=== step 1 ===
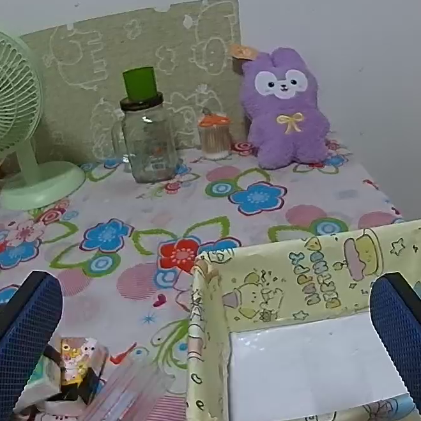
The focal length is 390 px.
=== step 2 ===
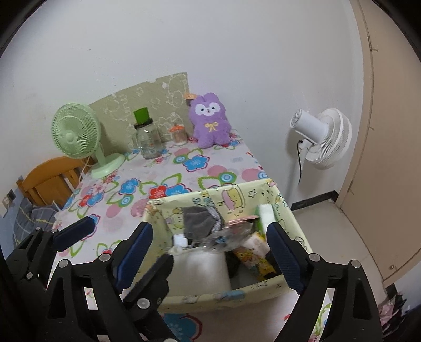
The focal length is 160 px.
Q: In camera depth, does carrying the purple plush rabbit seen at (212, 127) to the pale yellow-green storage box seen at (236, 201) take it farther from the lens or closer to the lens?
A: closer
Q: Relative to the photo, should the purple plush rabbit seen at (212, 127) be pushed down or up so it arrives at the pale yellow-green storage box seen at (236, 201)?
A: down
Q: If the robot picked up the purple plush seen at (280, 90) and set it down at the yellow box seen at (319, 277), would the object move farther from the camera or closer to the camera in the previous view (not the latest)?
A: closer
